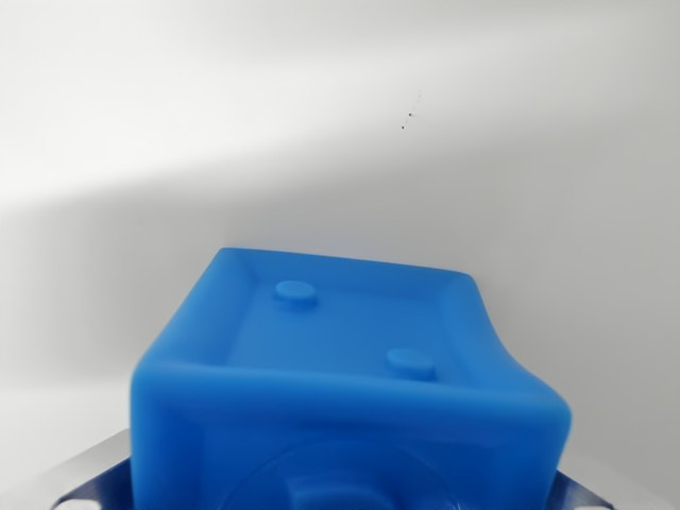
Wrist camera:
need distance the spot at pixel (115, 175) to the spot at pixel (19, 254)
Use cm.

Around 2.8cm

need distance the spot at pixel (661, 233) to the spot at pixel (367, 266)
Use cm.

Around 6.2cm

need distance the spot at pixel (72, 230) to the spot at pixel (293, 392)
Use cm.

Around 7.2cm

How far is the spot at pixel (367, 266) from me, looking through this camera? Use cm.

Around 10.7cm

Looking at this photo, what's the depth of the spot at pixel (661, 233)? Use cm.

Around 11.3cm

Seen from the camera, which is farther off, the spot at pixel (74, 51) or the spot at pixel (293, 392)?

The spot at pixel (74, 51)

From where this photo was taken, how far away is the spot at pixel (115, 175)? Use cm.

Around 11.0cm

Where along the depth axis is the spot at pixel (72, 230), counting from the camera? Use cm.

Around 11.4cm

